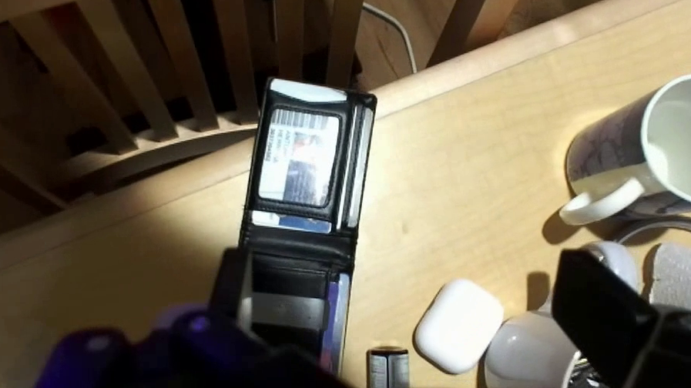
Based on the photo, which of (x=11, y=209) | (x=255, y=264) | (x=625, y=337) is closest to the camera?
(x=625, y=337)

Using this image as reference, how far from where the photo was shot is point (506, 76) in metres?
0.441

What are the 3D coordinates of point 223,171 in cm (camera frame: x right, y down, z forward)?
(-8.7, -1.6, 39.7)

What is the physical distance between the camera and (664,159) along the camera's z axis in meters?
0.394

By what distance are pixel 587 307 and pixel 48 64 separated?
40.7 centimetres

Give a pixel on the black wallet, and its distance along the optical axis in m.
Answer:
(299, 240), 0.384 m

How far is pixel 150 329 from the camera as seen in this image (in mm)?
374

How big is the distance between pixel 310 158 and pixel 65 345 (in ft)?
1.009

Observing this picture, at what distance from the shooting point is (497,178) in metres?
0.428

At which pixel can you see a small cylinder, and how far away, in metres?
(388, 371), 0.373 metres

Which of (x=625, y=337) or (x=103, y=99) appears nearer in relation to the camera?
(x=625, y=337)

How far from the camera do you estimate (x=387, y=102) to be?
16.72 inches

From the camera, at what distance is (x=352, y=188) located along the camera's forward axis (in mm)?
398

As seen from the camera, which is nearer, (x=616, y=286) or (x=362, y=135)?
(x=616, y=286)

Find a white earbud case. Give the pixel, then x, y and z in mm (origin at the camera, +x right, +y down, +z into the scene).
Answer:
[460,326], at (78, 91, 393)

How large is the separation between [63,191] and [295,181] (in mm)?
334

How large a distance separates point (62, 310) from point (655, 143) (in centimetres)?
41.3

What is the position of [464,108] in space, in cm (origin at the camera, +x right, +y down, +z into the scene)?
(8.8, -6.3, 43.3)

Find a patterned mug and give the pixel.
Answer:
(607,148)

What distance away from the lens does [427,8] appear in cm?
133.3

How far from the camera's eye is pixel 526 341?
0.368 meters
